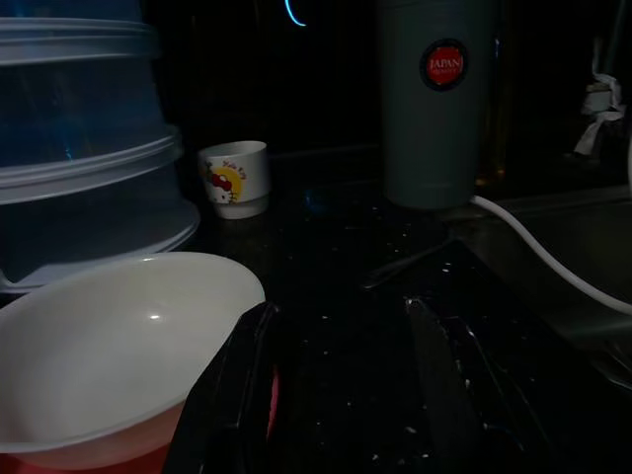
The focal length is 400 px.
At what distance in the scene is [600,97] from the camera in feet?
1.72

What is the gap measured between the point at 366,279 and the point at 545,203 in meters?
0.31

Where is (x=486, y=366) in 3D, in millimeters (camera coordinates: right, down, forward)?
(31, 25, 76)

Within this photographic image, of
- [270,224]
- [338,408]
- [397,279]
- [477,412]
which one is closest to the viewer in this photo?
[477,412]

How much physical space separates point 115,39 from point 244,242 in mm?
217

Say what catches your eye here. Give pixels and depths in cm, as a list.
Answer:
- white bowl (109, 347): 25.5 cm

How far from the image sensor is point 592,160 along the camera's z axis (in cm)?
55.6

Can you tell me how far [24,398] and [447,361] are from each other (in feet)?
0.76

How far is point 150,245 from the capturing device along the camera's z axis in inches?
16.10

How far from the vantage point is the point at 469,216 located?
50.5 cm

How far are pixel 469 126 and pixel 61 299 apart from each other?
399 mm

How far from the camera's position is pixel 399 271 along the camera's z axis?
35.8 cm

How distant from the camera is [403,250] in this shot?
15.41 inches

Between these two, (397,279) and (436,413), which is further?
(397,279)

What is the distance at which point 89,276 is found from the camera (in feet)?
0.85

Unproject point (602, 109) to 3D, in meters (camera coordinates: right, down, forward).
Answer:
(0.364, -0.165, 0.523)

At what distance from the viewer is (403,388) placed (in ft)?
0.77

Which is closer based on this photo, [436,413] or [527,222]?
[436,413]
